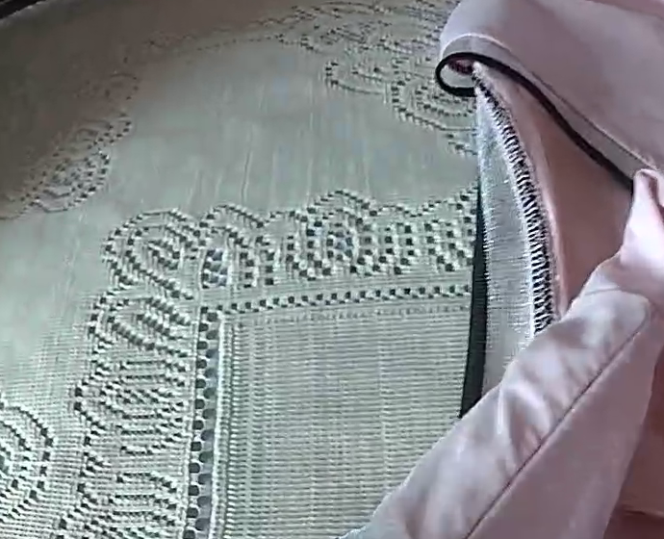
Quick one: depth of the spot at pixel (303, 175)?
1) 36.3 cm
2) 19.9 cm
2

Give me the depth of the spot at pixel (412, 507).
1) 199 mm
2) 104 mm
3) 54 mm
2

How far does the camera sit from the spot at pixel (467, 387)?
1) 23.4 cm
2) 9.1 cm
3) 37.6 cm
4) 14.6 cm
4

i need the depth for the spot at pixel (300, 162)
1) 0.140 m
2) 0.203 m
2

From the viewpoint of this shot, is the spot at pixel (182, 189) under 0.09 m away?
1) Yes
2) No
2

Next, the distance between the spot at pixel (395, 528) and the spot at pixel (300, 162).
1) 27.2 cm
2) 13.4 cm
2

